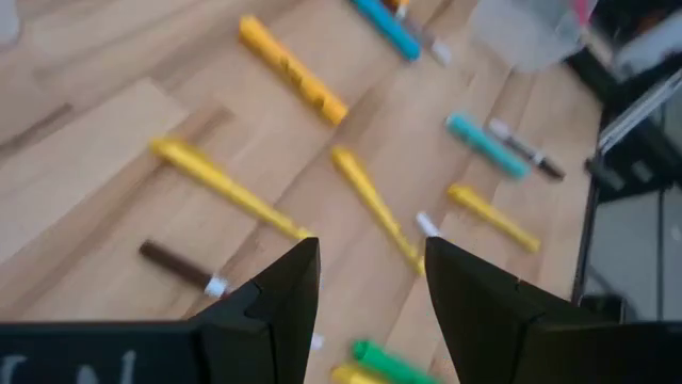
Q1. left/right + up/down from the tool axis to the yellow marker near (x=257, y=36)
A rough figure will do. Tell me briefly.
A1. Just 9 cm left and 8 cm up.

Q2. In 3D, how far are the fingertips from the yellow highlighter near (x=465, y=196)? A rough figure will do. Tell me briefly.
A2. Looks like 28 cm.

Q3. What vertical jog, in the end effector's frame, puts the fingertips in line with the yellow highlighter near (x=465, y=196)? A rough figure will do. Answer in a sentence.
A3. Shift 7 cm down.

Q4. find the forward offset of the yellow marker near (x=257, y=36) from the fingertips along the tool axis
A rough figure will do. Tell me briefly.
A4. About 23 cm.

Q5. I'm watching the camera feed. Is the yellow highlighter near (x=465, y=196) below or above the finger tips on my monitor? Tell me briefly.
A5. The yellow highlighter near (x=465, y=196) appears above the finger tips in the picture.

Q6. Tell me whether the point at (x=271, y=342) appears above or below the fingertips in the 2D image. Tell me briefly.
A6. The point at (x=271, y=342) appears below the fingertips in the 2D image.

